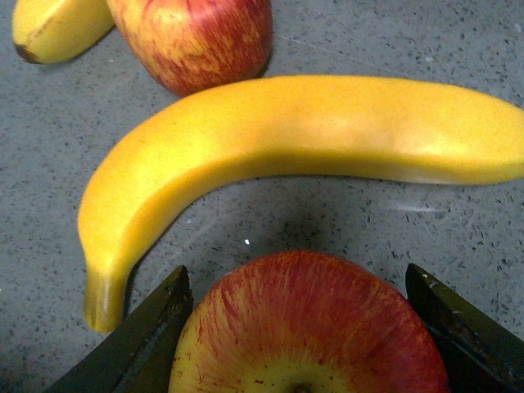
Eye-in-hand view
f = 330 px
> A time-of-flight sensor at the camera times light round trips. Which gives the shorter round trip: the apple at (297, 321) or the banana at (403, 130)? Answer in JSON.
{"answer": "the apple"}
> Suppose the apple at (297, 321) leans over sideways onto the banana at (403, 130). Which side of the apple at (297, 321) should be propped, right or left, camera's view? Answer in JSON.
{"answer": "right"}
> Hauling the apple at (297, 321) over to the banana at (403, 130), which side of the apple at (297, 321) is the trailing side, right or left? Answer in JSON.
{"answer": "left"}
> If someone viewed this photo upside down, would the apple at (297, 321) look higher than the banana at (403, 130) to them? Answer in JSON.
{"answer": "yes"}
